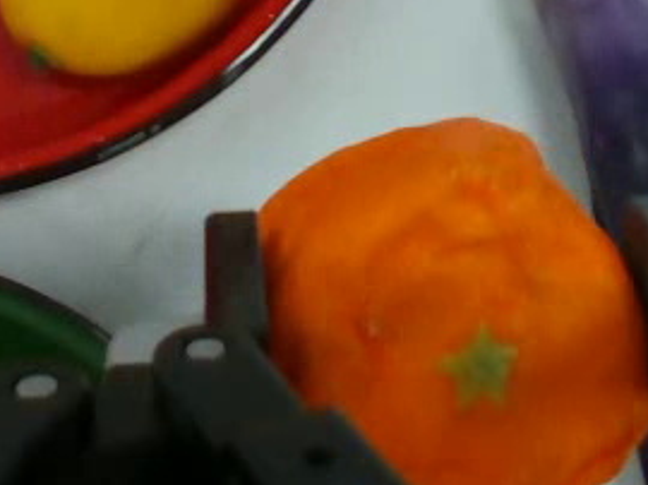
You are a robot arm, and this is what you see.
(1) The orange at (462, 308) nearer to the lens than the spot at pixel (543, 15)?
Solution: yes
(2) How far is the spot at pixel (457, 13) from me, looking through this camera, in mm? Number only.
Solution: 377
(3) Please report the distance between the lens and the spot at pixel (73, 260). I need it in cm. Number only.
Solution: 36.7
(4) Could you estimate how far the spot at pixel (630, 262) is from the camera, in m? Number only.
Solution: 0.191
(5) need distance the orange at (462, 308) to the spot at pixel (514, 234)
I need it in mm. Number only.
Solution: 14
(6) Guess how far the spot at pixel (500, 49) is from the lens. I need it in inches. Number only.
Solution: 14.7
